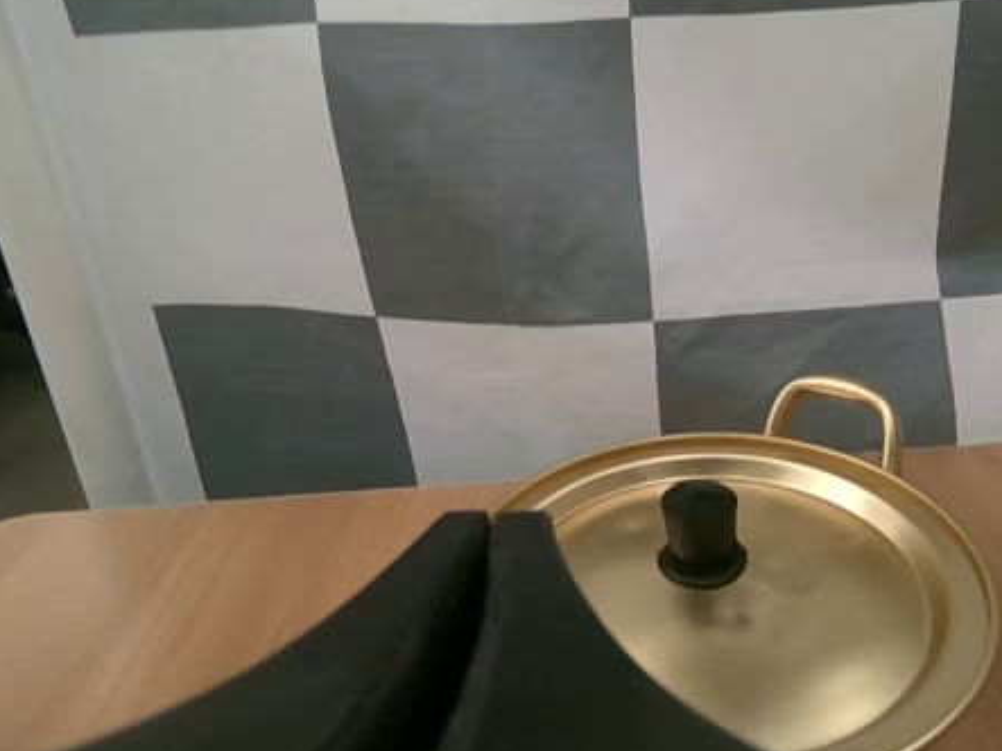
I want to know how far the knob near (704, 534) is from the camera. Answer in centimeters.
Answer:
~26.5 centimeters
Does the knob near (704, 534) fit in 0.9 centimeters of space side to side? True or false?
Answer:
false
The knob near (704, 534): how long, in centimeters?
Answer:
~3.3 centimeters
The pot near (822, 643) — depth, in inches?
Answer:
~9.7 inches
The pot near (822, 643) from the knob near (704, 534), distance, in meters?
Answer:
~0.045 meters
